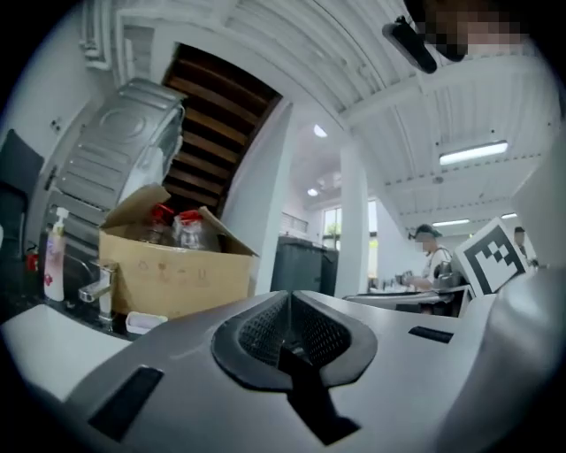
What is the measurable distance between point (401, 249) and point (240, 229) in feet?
16.280

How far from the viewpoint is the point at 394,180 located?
2263 mm

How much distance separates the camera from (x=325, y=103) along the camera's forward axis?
3.655 ft

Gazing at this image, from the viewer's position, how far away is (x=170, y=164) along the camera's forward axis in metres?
0.843

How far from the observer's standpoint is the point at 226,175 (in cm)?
175.9

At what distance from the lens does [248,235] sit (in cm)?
100.4

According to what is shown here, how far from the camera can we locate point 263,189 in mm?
1013

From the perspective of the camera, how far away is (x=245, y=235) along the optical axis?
1051mm

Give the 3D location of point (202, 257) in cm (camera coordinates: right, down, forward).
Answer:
(-25.8, 10.0, 36.7)

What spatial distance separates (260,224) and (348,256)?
88.8 cm

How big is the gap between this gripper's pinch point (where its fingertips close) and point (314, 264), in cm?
112.8

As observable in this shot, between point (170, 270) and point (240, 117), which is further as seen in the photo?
point (240, 117)

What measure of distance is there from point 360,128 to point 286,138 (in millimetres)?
1264

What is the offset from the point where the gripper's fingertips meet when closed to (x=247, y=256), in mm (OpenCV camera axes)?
(-147, 54, 344)

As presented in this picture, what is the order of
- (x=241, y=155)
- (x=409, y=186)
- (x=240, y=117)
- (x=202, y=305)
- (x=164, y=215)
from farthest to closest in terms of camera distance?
(x=409, y=186) > (x=241, y=155) > (x=240, y=117) > (x=164, y=215) > (x=202, y=305)

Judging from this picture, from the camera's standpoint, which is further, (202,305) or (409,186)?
(409,186)

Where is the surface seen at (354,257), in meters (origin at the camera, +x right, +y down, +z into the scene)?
(0.629, 0.295, 1.161)

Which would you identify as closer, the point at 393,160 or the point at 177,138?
the point at 177,138

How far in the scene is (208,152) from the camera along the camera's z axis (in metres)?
1.437

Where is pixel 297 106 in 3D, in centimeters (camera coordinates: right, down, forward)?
(11.5, -128.2, 116.0)

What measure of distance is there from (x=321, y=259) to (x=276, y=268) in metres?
0.482

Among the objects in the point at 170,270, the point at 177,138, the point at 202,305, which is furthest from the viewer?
the point at 177,138

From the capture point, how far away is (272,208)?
2.804 ft

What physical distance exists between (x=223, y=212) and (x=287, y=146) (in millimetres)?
1594

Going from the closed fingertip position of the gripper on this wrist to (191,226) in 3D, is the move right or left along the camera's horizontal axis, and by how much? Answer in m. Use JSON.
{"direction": "left", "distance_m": 0.466}

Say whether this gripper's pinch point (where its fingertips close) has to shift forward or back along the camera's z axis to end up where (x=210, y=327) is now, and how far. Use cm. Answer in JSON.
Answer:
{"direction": "back", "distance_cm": 5.7}

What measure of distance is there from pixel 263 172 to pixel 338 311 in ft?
4.036
